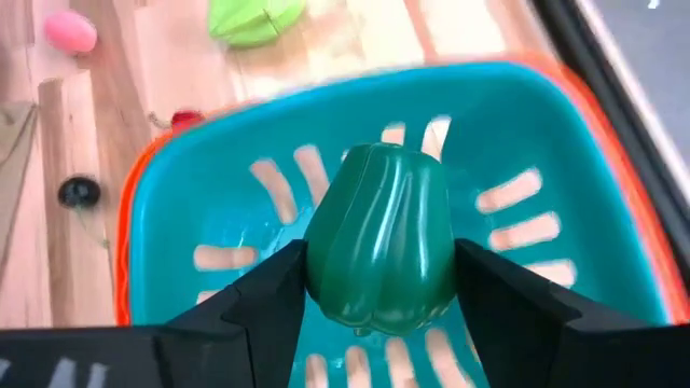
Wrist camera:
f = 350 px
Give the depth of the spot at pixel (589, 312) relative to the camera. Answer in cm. It's about 6.2cm away.
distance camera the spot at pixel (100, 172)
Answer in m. Around 0.264m.
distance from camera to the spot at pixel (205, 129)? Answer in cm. I'd estimate 16.2cm.
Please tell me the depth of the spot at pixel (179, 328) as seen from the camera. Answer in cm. Looks like 5.7cm.
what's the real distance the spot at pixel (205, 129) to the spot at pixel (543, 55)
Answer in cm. About 25.5cm.
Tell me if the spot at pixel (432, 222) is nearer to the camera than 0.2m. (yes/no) yes
